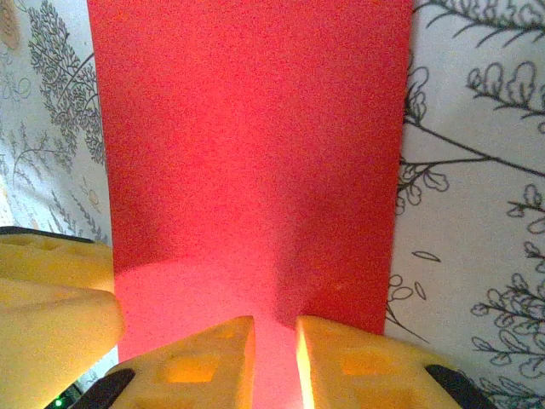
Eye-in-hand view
how far behind pixel 18,61, depth-wise, is pixel 51,220?
Answer: Around 5.3cm deeper.
Check: pixel 252,25 nearer than 14cm to camera?
Answer: yep
Find the distance between pixel 335,181 and pixel 245,377.
Answer: 4.7cm
If you measured from the camera, would pixel 335,181 or pixel 159,71 be closer?
Answer: Pixel 335,181, it seems.
From the camera, how far is pixel 245,377?
Answer: I'd estimate 7.2cm.
